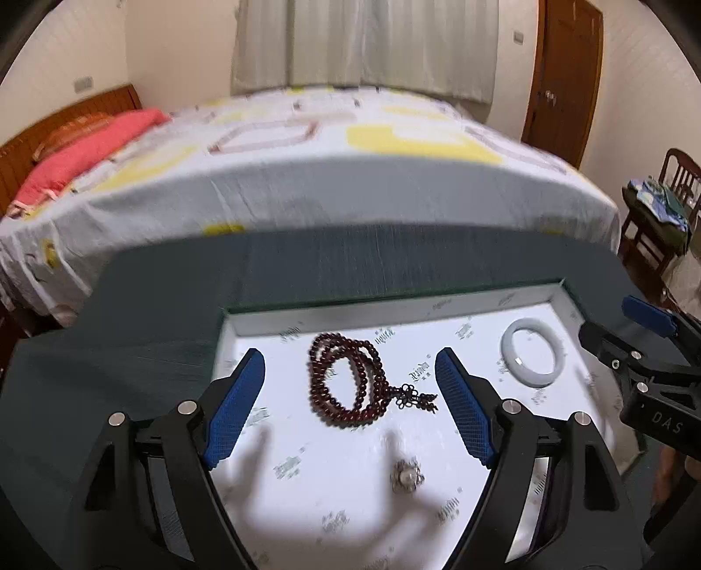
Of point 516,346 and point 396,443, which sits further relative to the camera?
point 516,346

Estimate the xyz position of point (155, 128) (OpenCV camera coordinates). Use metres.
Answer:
(-0.934, -0.739, 0.878)

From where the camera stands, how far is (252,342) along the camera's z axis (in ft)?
0.685

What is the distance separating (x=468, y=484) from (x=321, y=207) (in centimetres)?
35.5

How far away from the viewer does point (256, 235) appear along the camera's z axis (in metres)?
0.352

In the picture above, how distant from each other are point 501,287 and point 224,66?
6.244 feet

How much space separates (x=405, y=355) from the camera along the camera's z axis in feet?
0.668

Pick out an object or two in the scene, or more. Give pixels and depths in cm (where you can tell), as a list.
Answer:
- small silver flower brooch (408,476): 13.7 cm
- bed (307,176): 34.6 cm
- shallow white box (272,322): 20.5 cm
- wooden chair (648,226)
- green cloth (132,316): 22.8 cm
- pale grey-white bangle (533,353)

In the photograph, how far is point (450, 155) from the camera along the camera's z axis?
1.153 feet

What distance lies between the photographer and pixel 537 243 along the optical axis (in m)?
0.350

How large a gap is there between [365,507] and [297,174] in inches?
14.61

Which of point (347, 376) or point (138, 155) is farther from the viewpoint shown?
point (138, 155)

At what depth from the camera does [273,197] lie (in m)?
0.355

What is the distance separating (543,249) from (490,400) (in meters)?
0.375

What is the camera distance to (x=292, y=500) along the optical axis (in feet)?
0.411

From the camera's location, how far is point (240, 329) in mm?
205

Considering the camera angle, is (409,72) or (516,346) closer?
(516,346)

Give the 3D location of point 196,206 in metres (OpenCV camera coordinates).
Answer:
(-0.235, -0.117, 0.352)
